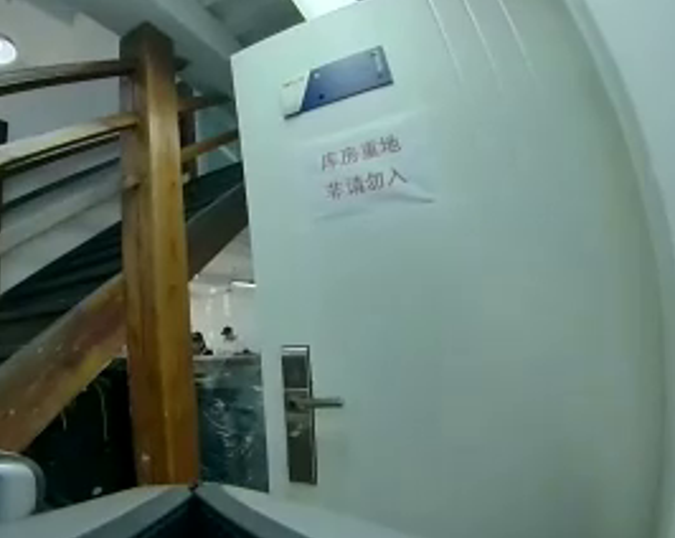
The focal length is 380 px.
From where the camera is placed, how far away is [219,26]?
1482mm

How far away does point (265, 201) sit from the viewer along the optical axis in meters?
0.969

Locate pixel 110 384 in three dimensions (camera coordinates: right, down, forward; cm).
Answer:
(-88.7, 46.6, 129.7)

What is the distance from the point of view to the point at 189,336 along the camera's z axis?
3.592 ft

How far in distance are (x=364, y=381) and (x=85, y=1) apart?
4.844 ft

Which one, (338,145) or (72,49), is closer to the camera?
(338,145)

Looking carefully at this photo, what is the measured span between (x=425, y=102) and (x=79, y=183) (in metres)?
2.317

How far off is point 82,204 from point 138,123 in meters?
0.400

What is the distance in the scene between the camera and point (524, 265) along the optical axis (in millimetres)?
786

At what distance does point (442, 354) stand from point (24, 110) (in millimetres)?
2783

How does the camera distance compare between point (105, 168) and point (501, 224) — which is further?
point (105, 168)

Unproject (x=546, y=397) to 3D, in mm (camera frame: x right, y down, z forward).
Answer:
(419, 234, 738)

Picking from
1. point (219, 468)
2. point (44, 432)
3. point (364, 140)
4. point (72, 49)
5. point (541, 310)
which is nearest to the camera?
point (541, 310)

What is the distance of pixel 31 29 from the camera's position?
6.373 ft

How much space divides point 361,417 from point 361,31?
930mm

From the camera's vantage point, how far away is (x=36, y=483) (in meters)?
0.091

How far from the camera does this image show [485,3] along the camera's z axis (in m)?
0.858

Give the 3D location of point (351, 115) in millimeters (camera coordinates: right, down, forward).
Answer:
(45, -366, 928)

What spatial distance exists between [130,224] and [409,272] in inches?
32.25

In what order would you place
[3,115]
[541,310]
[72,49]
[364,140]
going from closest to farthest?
1. [541,310]
2. [364,140]
3. [3,115]
4. [72,49]

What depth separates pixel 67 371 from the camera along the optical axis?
798 mm

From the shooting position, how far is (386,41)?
92.1 cm
